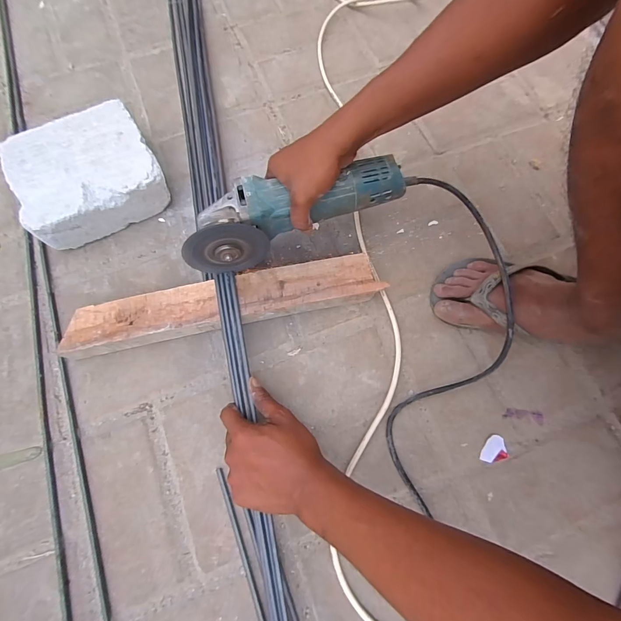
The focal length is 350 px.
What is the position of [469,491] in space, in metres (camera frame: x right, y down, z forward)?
(0.192, 0.219, 0.419)

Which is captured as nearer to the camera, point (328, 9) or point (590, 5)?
point (590, 5)

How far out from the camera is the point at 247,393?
1.316 feet

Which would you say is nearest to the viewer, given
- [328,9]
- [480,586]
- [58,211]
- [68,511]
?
[480,586]

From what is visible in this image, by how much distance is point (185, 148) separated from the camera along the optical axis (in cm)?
58.4

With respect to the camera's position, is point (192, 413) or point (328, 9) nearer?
point (192, 413)

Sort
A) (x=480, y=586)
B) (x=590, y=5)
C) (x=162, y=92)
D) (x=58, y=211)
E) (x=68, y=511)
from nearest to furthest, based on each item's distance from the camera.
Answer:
(x=480, y=586) → (x=590, y=5) → (x=68, y=511) → (x=58, y=211) → (x=162, y=92)

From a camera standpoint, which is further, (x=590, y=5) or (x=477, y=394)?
(x=477, y=394)

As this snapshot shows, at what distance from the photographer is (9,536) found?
39.6 centimetres

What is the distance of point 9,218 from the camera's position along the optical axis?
0.536m

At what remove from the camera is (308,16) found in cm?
68.7

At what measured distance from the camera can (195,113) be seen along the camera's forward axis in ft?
2.004

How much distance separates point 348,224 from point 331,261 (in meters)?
0.096

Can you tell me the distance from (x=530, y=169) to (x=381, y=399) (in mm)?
451

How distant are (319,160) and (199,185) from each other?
257 millimetres

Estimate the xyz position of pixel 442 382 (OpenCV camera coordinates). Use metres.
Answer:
(0.174, 0.095, 0.456)

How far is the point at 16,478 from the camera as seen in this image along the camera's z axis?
0.416 metres

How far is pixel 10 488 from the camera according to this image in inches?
16.21

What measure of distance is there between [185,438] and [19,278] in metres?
0.343

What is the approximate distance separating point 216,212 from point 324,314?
0.195 metres

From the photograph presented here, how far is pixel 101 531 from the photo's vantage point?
1.307 feet

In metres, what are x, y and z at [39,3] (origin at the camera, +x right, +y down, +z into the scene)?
(-0.554, -0.626, 0.705)

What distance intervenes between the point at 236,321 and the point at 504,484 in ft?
1.260
